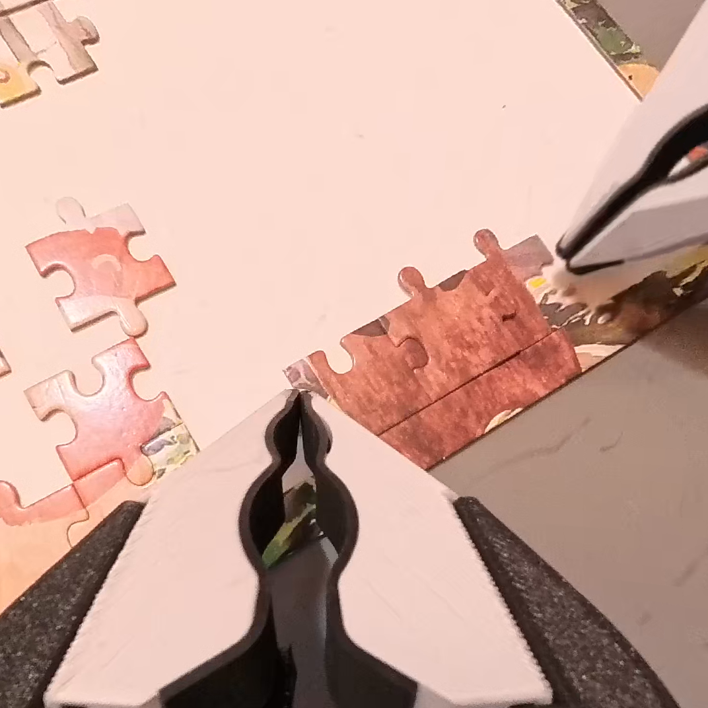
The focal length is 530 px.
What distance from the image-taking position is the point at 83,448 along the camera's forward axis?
13.9 centimetres

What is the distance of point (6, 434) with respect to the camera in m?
0.137

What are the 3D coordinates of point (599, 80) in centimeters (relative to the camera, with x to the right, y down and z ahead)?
(8.9, -9.7, 22.9)

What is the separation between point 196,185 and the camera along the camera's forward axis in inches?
7.09

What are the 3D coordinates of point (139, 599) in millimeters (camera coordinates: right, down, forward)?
(-31, 35, 69)

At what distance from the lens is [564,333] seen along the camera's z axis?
18.2 cm

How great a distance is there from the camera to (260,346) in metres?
0.162

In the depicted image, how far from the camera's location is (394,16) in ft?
0.735

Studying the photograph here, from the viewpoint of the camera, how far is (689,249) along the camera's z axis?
8.07 inches

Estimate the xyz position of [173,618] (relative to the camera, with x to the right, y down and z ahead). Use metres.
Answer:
(-0.025, 0.036, 0.066)

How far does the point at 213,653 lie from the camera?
61 mm

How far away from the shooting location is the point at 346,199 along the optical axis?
0.617 feet
